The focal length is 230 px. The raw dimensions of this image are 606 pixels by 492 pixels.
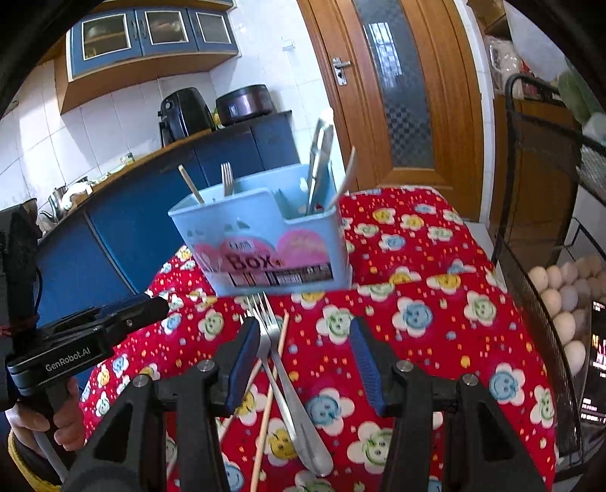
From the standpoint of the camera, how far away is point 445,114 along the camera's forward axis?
2.880 ft

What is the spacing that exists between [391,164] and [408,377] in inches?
54.94

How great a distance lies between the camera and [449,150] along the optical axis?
3.258ft

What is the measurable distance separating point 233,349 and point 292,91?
1.497 m

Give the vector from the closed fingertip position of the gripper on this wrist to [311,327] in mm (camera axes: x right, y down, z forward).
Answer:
(7, 28, 98)

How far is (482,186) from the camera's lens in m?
1.010

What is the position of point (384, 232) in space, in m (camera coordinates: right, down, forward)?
(0.122, -0.046, 0.336)

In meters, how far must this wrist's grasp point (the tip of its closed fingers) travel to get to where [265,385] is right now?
0.101

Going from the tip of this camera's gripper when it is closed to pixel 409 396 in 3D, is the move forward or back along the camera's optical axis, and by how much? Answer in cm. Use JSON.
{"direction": "back", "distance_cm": 7.0}

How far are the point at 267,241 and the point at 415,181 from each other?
4.266 feet

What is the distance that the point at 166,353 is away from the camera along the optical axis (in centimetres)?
24.2

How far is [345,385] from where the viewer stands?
169 mm

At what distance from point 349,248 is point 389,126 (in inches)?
44.51

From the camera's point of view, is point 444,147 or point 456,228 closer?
point 456,228

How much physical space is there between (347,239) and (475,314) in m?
0.219

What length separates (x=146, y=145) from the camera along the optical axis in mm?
921

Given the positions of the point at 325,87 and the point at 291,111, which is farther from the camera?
the point at 291,111

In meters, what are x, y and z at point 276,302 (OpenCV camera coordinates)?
(-0.032, 0.045, 0.264)

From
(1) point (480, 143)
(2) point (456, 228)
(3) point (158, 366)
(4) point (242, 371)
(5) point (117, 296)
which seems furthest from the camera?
(1) point (480, 143)

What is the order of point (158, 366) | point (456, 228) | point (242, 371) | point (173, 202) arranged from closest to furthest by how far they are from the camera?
1. point (242, 371)
2. point (158, 366)
3. point (456, 228)
4. point (173, 202)

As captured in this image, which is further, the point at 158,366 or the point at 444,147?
the point at 444,147

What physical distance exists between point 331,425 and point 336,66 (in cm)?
144.4

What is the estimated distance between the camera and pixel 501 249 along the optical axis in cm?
30.6

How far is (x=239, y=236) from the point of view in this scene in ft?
0.738

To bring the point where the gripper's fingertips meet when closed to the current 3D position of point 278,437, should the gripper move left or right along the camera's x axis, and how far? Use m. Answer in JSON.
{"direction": "left", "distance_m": 0.021}

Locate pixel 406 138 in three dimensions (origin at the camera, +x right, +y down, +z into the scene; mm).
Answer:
(577, -701, 1080)

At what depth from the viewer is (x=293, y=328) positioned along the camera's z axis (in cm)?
23.3
